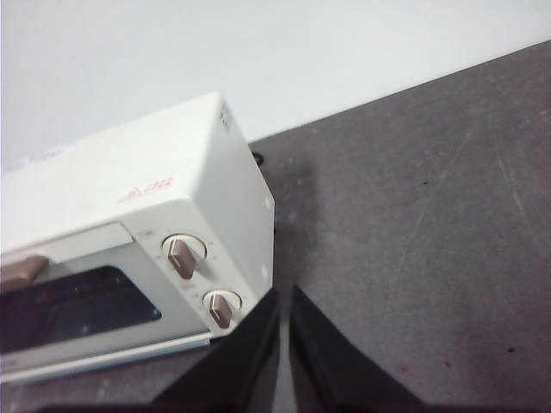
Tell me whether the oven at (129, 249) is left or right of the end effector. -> left
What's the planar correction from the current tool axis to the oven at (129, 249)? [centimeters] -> left: 12.7 centimeters and down: 7.9 centimeters
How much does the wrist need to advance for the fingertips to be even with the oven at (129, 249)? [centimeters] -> roughly 18.4 centimeters
